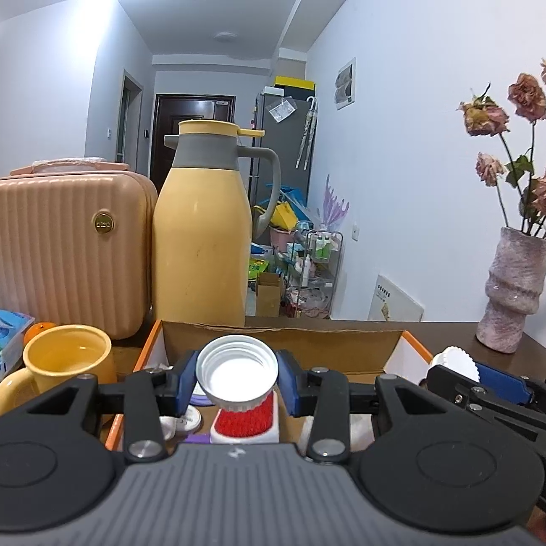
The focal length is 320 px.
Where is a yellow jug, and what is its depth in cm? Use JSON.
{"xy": [203, 234], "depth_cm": 38.1}
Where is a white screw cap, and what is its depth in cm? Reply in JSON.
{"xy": [237, 373], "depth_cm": 14.0}
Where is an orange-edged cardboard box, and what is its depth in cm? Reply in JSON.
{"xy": [413, 350], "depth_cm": 35.2}
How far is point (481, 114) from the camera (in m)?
0.263
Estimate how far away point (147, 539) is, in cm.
3.4
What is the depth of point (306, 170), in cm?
282.4
